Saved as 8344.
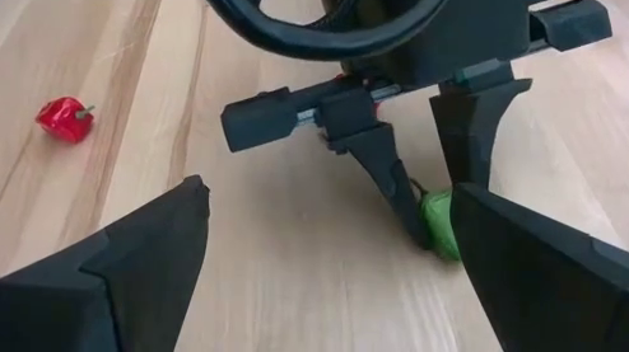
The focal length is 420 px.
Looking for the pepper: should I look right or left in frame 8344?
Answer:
left
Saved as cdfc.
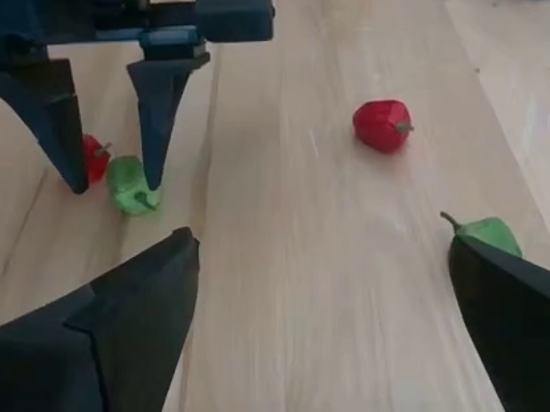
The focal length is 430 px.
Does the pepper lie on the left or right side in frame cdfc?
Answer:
right
